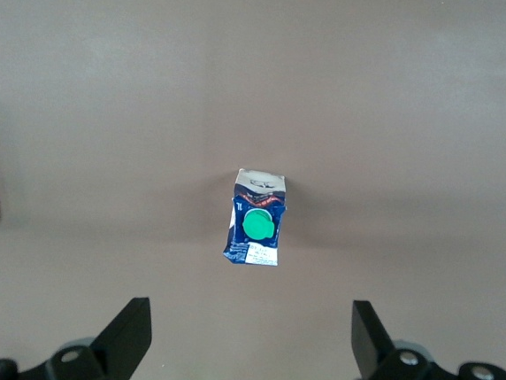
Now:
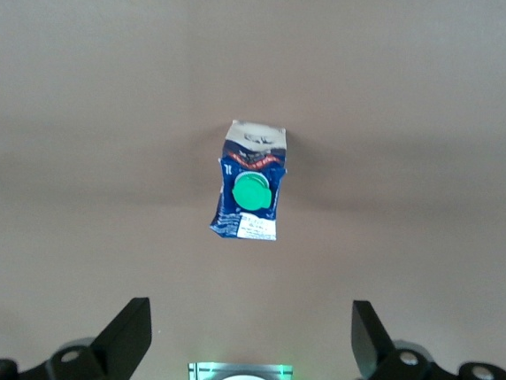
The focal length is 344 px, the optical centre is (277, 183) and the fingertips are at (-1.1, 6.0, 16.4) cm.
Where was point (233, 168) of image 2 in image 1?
[243, 205]
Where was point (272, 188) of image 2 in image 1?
[274, 221]
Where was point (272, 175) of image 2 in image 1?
[275, 211]
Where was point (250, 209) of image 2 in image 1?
[256, 239]
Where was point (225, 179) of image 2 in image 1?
[236, 214]
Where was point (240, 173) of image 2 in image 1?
[248, 209]
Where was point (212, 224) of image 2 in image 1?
[225, 251]
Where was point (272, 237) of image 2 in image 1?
[274, 263]
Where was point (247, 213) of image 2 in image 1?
[253, 243]
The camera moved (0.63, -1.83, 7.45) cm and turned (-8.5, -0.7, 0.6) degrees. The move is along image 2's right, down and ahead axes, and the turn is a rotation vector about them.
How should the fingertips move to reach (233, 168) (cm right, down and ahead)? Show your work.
Same point in image 1: (243, 205)
Lens distortion: small
Without the rotation = (243, 205) rotated by (8.5, 0.7, -0.6) degrees = (247, 154)
Parallax in x = 247 - 233 = 14 px
Pixels from centre = 247 - 277 = -30 px
Depth = (focal length × move right - pixels from centre × move ahead) / parallax = (344 × 0.63 - (-30) × 7.45) / 14 = (216.72 - (-223.5)) / 14 = 440.22 / 14 = 31.4 cm
Right of the camera = (x - centre x) × depth / focal length = (233 - 277) × 31.4 / 344 = -4.0 cm
Down from the camera = (y - centre y) × depth / focal length = (168 - 183) × 31.4 / 344 = -1.4 cm
Offset = (right, down, depth) - fingertips = (-4.0, -1.4, 31.4) - (-1.1, 6.0, 16.4) = (-2.9, -7.4, 15.0) cm
If I closed now, would that point be between the fingertips? no
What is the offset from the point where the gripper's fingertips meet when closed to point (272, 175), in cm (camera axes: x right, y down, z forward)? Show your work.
Same point in image 1: (275, 211)
Lens distortion: small
Without the rotation = (275, 211) rotated by (8.5, 0.7, -0.6) degrees = (279, 160)
Parallax in y = 160 - 175 = -15 px
Pixels from centre = 160 - 183 = -23 px
Depth = (focal length × move down - pixels from centre × move ahead) / parallax = (344 × (-1.83) - (-23) × 7.45) / (-15) = (-629.52 - (-171.35)) / (-15) = -458.17 / (-15) = 30.5 cm
Right of the camera = (x - centre x) × depth / focal length = (272 - 277) × 30.5 / 344 = -0.4 cm
Down from the camera = (y - centre y) × depth / focal length = (175 - 183) × 30.5 / 344 = -0.7 cm
Offset = (right, down, depth) - fingertips = (-0.4, -0.7, 30.5) - (-1.1, 6.0, 16.4) = (0.7, -6.7, 14.1) cm
If I closed now, would that point be between the fingertips? no
